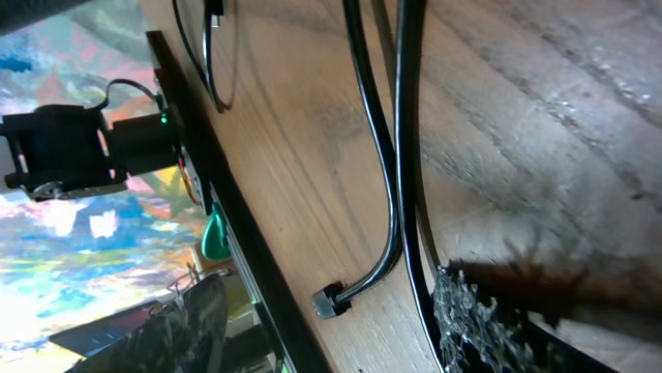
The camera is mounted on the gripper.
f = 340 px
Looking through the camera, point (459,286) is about 8.7 cm away.
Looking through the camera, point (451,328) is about 8.9 cm away.
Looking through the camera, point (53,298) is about 137.1 cm away.
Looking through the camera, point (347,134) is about 11.8 cm away.
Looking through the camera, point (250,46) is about 17.6 cm away.
